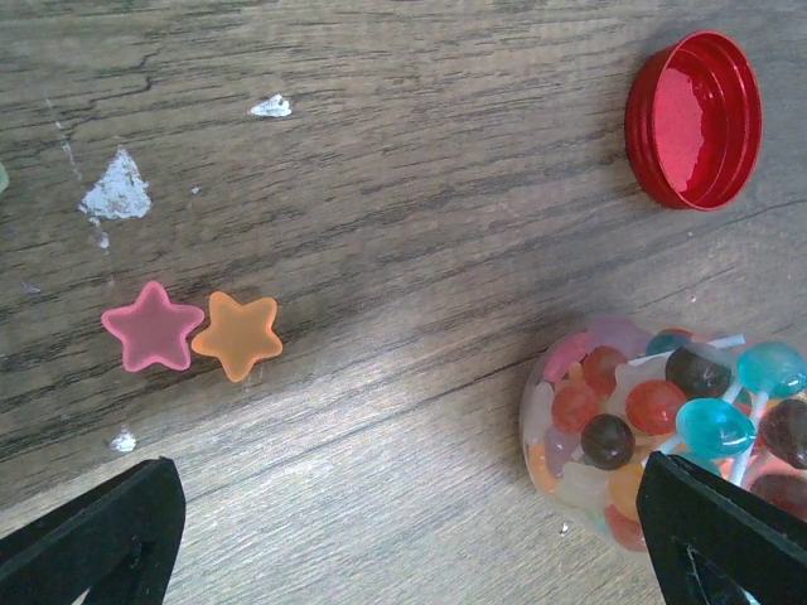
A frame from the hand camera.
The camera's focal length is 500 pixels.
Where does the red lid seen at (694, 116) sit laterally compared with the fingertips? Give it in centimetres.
11.4 centimetres to the right
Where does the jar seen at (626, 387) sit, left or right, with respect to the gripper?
Right
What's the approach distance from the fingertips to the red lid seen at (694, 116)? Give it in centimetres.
14.0 centimetres
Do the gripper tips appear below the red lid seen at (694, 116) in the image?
Yes
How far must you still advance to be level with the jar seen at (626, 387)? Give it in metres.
0.044 metres
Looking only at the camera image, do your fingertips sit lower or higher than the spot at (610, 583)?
Higher
